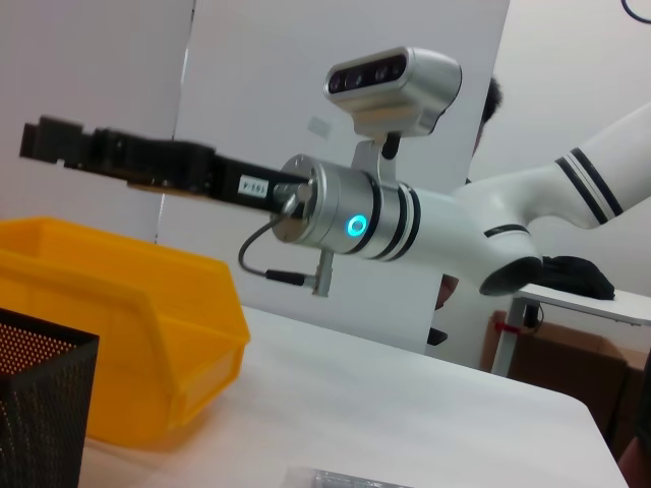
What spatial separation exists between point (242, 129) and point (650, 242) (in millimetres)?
2378

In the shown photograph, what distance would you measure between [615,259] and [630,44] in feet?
2.943

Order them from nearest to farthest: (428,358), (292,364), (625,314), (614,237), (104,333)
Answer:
(104,333) → (292,364) → (428,358) → (625,314) → (614,237)

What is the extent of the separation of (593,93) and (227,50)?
220.6 cm

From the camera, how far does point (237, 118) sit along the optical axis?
33.29 inches

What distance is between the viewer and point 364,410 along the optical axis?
1.945ft

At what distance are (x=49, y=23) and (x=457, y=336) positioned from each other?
2502mm

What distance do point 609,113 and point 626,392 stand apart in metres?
1.157

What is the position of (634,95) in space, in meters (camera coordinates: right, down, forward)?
(1.302, -0.628, 2.584)

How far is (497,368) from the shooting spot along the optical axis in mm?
2333

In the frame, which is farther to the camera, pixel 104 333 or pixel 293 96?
pixel 293 96

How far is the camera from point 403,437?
551mm

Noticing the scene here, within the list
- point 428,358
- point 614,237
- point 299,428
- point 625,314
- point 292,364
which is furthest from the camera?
point 614,237

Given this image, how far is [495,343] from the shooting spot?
266.5 centimetres

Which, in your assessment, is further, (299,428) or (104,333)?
(299,428)

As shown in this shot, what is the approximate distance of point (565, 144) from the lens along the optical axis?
2.646m

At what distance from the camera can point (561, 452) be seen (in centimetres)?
59.2

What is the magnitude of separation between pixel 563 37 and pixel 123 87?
233.8cm

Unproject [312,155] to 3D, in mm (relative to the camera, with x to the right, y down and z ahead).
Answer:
(-8, -124, 838)

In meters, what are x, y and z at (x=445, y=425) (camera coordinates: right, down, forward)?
(0.121, 0.172, 0.598)

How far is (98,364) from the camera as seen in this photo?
42.7cm

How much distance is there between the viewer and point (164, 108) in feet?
2.705

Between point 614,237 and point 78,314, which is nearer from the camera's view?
point 78,314
